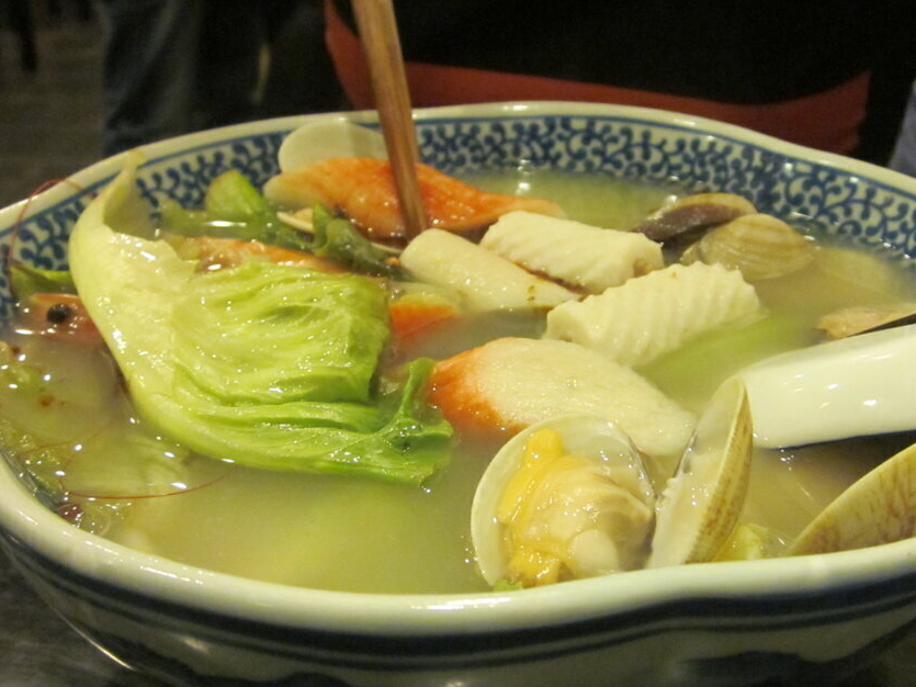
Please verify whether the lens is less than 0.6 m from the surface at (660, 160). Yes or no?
yes

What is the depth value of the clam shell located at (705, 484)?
0.198 m

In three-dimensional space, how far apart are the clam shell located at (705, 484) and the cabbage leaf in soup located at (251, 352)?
0.096 m

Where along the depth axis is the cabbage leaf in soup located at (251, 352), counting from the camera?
0.239 m

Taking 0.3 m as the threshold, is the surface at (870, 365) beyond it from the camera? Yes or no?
no

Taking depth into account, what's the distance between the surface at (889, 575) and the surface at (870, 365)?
0.062 m

